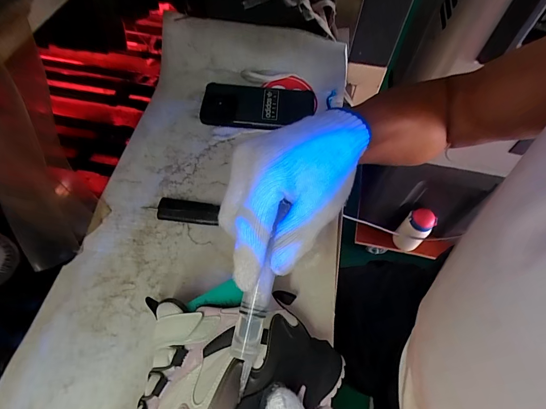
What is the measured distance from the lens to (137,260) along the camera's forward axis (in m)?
0.371

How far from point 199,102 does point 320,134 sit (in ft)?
1.028

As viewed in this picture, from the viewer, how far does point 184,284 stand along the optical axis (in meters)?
0.361

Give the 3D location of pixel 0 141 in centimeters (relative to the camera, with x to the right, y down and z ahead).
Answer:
(-22.0, -5.1, 26.6)

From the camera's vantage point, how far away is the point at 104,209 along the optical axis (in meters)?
0.402

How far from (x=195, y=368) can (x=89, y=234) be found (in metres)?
0.219

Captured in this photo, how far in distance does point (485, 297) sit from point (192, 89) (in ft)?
1.619

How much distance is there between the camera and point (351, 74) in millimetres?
550

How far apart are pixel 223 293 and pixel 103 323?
13.0cm

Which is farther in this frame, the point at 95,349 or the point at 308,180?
the point at 95,349

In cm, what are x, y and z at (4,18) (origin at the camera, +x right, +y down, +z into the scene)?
(-19.9, -13.8, 24.5)

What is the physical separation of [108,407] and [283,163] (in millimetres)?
271

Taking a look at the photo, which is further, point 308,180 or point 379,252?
point 379,252

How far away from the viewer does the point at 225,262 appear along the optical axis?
38.1cm

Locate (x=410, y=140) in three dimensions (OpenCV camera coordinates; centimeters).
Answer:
(15.0, -6.9, 35.8)

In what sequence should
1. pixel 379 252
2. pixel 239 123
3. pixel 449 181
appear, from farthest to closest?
pixel 379 252 > pixel 449 181 > pixel 239 123

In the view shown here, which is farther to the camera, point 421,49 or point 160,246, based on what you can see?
point 421,49

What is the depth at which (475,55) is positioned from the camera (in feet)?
1.844

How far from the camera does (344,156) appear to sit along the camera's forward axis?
251 mm

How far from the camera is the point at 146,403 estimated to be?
255 mm

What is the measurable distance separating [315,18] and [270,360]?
40.0 centimetres

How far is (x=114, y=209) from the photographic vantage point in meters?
0.403

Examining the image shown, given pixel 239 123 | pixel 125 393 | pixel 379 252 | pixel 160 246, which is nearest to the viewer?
pixel 125 393
